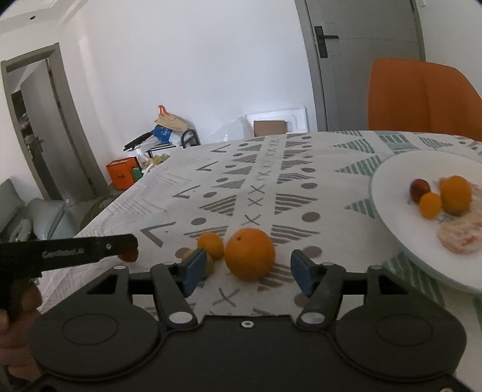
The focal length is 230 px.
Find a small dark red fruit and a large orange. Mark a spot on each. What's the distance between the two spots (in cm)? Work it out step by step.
Small dark red fruit: pixel (419, 187), depth: about 18.2 cm
Large orange: pixel (250, 249), depth: about 16.6 cm
Gap across the image: about 18.1 cm
Depth gap = 18.2 - 16.6 = 1.6 cm
Straight-line distance = sqrt(gap across the image^2 + depth gap^2) = sqrt(18.1^2 + 1.6^2) = 18.2 cm
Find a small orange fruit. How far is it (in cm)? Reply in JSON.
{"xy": [430, 203], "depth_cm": 16.3}
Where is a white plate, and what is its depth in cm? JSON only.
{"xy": [397, 195], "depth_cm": 19.1}
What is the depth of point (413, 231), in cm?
16.2
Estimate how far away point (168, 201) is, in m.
0.320
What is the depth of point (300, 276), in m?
0.107
